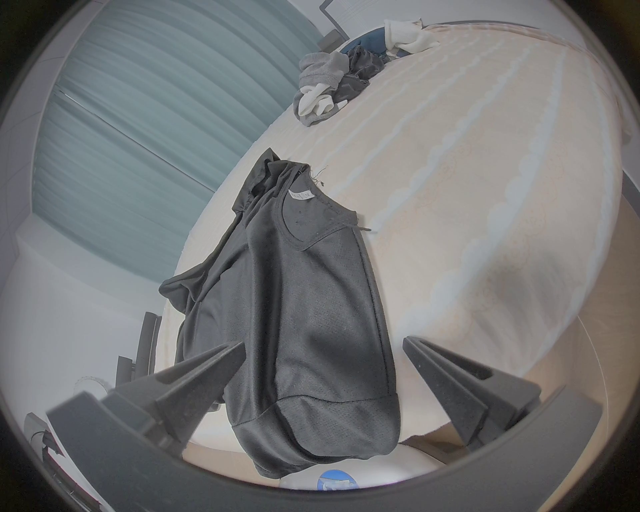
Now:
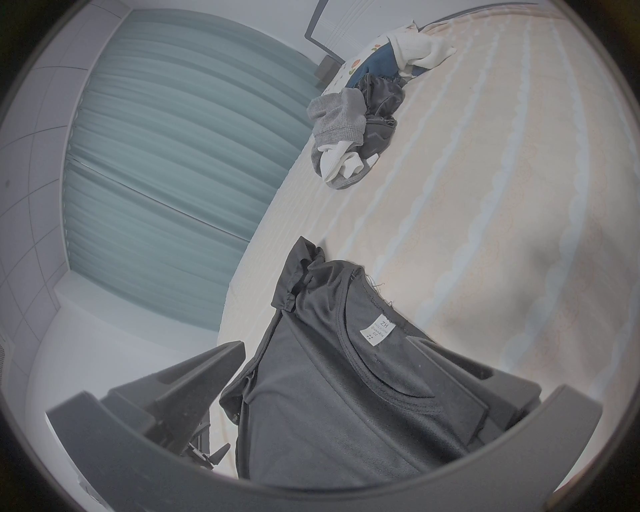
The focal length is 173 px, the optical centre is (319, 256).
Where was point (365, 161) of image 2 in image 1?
[336, 104]
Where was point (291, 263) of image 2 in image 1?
[257, 167]
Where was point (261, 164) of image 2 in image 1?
[244, 117]
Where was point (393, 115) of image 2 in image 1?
[369, 79]
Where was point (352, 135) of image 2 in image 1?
[330, 81]
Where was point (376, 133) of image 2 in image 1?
[349, 85]
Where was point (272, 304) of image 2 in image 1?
[233, 209]
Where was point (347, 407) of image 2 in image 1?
[281, 260]
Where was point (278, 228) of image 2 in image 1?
[250, 167]
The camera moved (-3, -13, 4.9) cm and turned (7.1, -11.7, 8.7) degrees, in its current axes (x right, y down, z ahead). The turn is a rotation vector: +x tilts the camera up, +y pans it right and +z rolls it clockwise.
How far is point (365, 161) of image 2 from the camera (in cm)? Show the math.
In image 1: (336, 104)
Lens distortion: too large to triangulate
Estimated depth ~ 28.5 cm
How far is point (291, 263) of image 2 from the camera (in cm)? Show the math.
In image 1: (257, 167)
Lens distortion: too large to triangulate
Estimated depth ~ 29.2 cm
